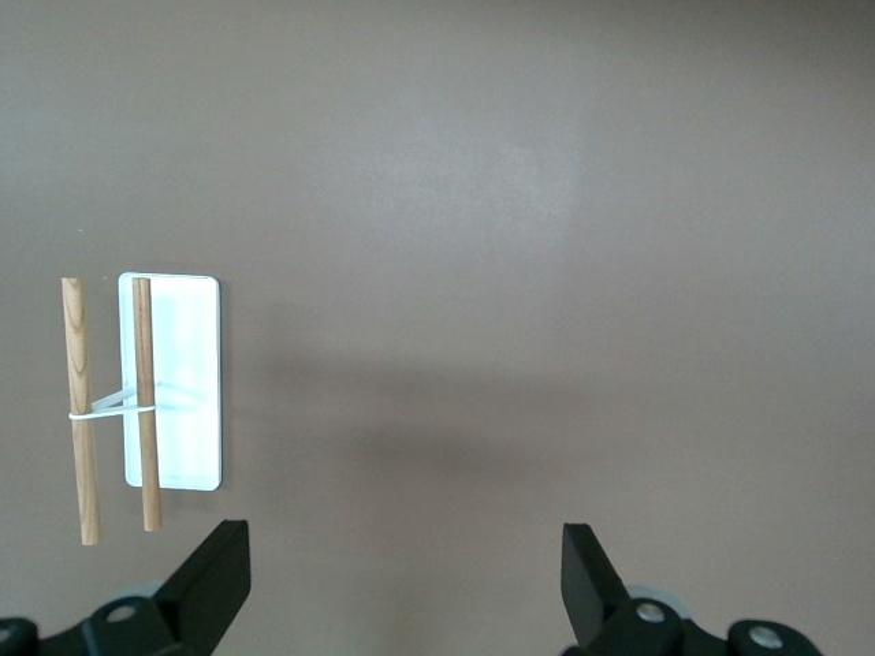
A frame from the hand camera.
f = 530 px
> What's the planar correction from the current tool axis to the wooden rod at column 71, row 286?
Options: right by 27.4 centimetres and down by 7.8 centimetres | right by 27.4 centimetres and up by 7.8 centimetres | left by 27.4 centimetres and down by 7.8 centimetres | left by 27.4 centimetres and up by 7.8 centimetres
left by 27.4 centimetres and up by 7.8 centimetres
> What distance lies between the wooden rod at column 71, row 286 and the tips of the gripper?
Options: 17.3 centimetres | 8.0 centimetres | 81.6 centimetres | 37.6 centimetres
37.6 centimetres
